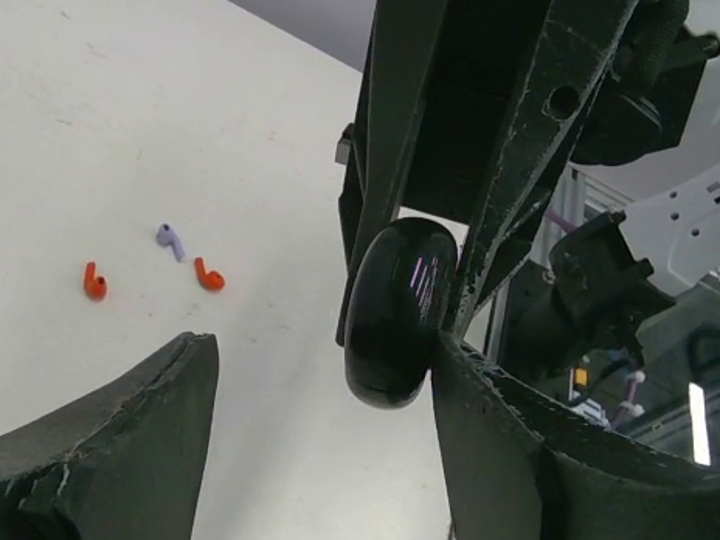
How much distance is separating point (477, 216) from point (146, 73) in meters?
0.506

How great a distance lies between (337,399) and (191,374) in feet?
1.134

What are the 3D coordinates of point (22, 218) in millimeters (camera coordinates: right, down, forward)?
(-251, -39, 435)

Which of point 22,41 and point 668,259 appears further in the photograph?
point 22,41

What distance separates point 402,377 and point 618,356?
1.705 feet

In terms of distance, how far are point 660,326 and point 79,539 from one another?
2.460 ft

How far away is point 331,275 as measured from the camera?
1.720 feet

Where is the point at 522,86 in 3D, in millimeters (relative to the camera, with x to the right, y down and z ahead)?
(44, -50, 167)

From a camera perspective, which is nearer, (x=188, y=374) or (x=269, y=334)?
(x=188, y=374)

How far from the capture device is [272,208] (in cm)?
54.1

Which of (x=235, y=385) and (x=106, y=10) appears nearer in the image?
(x=235, y=385)

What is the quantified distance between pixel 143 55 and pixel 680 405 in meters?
0.657

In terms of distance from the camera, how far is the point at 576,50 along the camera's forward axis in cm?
16.3

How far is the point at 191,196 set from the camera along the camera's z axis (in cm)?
51.2

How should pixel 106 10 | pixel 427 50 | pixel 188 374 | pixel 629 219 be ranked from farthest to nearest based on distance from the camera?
pixel 106 10, pixel 629 219, pixel 427 50, pixel 188 374

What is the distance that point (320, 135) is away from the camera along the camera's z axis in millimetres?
626

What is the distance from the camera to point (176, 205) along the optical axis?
50.0 cm

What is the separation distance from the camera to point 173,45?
61.6 cm

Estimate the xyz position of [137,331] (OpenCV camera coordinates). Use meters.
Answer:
(-0.158, 0.044, 0.422)

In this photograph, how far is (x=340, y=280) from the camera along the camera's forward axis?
52.6 cm

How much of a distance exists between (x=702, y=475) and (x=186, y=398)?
0.086 m

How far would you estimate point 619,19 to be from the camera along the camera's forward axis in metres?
0.160

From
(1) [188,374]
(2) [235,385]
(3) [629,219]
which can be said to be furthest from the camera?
(3) [629,219]
